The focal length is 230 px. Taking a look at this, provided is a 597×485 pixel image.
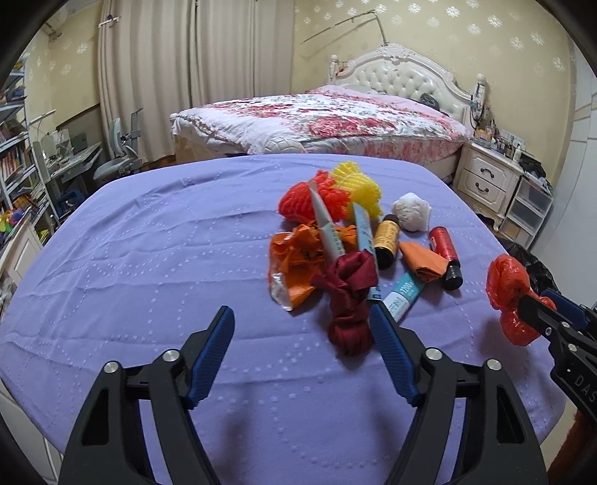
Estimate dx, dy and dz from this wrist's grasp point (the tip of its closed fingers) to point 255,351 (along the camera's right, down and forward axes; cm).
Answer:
(-3.1, 3.3, 1.2)

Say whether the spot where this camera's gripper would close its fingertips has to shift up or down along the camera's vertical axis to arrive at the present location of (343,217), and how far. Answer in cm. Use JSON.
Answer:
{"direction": "up", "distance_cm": 6.4}

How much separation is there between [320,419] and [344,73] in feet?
10.052

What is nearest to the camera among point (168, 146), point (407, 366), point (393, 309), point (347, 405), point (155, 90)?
point (407, 366)

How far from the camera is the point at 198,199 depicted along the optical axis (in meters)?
0.294

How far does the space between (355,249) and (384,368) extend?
95 millimetres

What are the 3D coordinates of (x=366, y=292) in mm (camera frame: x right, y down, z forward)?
(41, 26, 139)

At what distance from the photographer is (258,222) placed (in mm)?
251

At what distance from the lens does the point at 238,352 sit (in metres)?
0.141

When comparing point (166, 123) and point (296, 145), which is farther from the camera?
point (166, 123)

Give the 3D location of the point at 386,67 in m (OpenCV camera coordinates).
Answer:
(0.885, -1.908, 1.687)

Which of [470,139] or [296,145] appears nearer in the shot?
[296,145]

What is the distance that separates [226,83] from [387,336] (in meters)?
3.009

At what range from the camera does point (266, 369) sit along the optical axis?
13.3 centimetres

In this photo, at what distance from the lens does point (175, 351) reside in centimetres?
7.1

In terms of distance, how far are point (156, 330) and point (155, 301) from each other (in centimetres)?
3.0

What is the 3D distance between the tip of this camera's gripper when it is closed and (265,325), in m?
0.043

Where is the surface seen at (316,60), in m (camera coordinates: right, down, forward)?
(0.211, -2.622, 2.355)

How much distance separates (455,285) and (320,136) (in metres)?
0.560

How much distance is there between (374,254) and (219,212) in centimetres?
18.9

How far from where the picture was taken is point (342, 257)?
0.470 feet

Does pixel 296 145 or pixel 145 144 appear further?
pixel 145 144

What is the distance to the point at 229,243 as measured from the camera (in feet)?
0.736

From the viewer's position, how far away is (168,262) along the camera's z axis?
200mm

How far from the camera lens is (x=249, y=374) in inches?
5.12

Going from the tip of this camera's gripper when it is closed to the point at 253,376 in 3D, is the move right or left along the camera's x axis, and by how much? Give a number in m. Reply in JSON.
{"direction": "left", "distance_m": 0.031}

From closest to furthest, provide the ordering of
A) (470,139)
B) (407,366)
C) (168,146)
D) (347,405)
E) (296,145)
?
(407,366), (347,405), (296,145), (470,139), (168,146)
